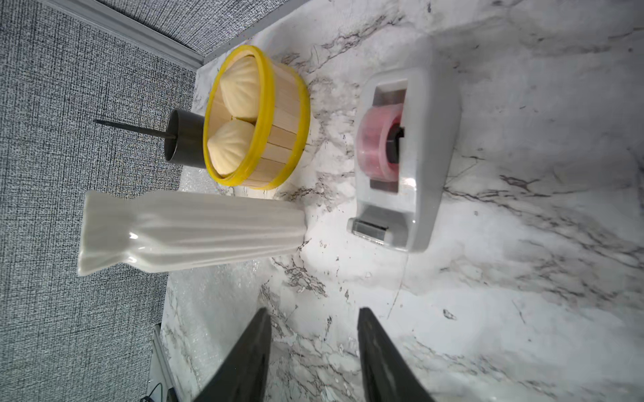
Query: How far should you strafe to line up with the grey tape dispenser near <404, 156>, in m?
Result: 0.056 m right.
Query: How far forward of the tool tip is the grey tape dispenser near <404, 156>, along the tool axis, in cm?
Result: Something like 7.6 cm.
